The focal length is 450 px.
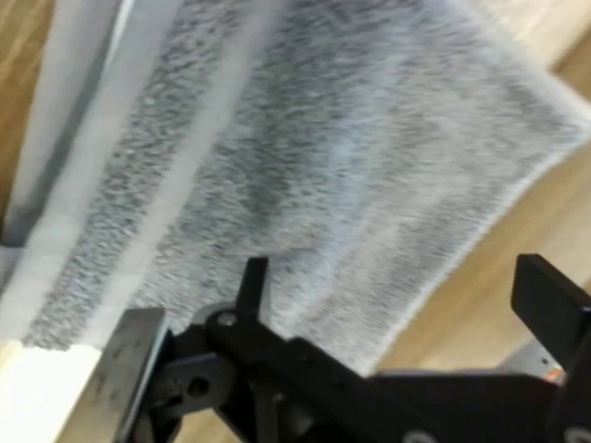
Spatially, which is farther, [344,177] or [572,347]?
[344,177]

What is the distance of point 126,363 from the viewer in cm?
9.7

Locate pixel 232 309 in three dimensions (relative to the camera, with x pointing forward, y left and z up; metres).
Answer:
(0.118, 0.016, -0.023)

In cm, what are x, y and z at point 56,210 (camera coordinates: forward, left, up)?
(14.4, 7.4, 0.4)

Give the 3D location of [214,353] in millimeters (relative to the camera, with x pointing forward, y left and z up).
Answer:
(111, 20, -32)

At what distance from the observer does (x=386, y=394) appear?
0.078 m

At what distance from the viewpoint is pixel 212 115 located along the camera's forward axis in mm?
139

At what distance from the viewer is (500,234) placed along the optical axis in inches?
9.36

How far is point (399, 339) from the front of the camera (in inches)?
10.37

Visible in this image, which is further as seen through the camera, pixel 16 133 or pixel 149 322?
pixel 16 133

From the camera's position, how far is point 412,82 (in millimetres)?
149

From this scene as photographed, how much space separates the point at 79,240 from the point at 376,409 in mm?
116

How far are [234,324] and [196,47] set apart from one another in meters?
0.077

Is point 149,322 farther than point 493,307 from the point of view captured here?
No

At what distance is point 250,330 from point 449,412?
4.9cm

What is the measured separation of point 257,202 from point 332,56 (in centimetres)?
5.5

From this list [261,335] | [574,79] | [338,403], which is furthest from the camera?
[574,79]

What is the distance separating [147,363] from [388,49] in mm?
112

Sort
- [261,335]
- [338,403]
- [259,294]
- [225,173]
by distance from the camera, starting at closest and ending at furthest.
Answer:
[338,403], [261,335], [259,294], [225,173]

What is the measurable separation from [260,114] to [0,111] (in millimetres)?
71

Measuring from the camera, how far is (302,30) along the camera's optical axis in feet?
0.449

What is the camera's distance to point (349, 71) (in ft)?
0.467

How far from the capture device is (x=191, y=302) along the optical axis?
174 millimetres
